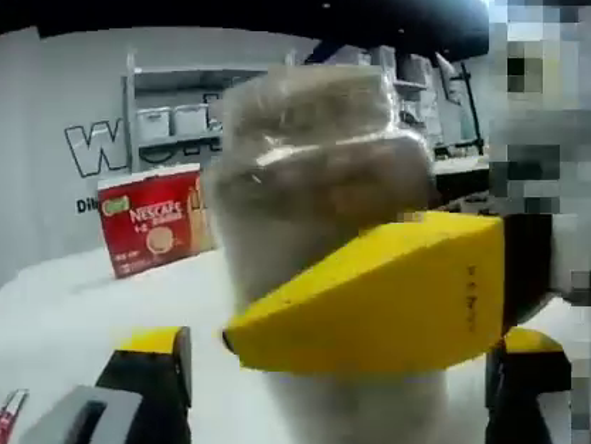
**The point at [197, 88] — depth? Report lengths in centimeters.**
The point at [197, 88] sits about 256.8 cm away.

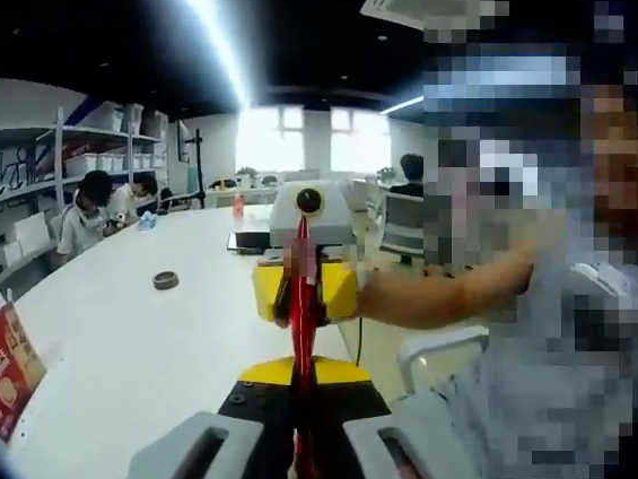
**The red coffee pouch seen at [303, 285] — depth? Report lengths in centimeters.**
The red coffee pouch seen at [303, 285] sits about 10.9 cm away.

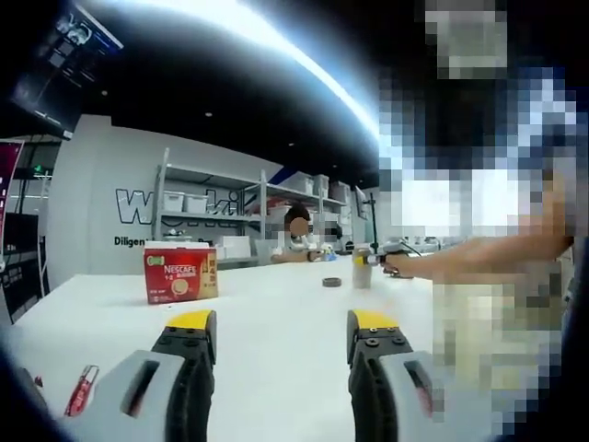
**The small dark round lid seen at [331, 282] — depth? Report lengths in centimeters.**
The small dark round lid seen at [331, 282] sits about 73.6 cm away.

